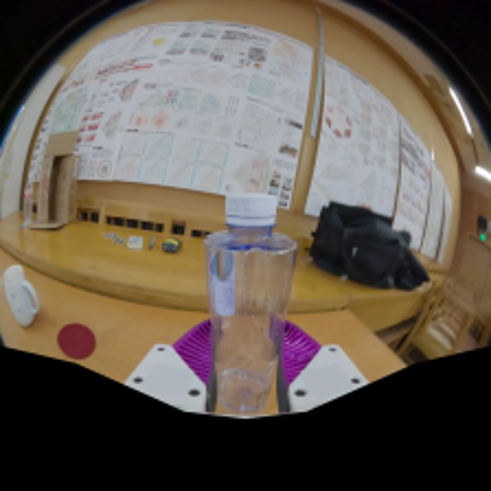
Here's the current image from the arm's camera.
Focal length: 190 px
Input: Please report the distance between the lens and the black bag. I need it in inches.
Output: 23.5
